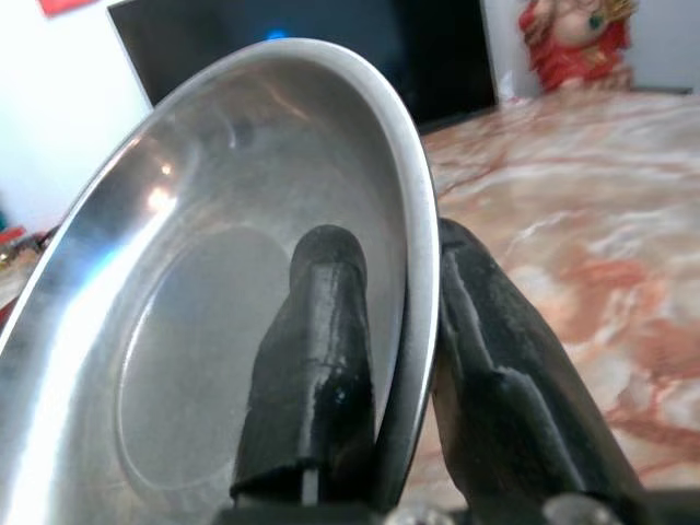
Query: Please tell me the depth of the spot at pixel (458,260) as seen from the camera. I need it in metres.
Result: I'd say 0.076m.
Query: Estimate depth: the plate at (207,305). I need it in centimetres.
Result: Looks like 16.4cm.
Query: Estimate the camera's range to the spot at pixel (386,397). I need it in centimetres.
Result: I'd say 6.8cm.
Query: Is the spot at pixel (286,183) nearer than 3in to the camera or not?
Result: No.
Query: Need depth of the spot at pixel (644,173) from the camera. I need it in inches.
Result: About 16.9in.
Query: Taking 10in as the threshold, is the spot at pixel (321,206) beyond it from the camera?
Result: No.
